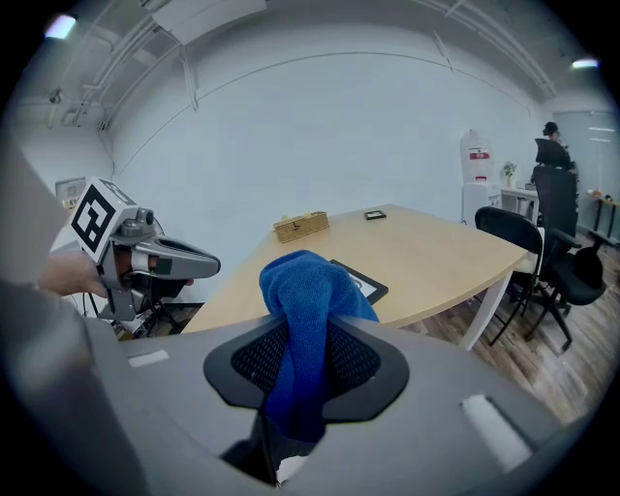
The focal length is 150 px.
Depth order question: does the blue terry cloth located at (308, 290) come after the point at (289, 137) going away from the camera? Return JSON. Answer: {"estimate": false}
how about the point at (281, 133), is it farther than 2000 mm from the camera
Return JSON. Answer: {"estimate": false}
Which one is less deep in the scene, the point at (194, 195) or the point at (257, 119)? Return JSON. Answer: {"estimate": "point at (257, 119)"}
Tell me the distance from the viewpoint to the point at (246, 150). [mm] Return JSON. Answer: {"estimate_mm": 1008}
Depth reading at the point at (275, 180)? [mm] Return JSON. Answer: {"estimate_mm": 1089}
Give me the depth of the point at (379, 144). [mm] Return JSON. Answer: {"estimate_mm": 964}
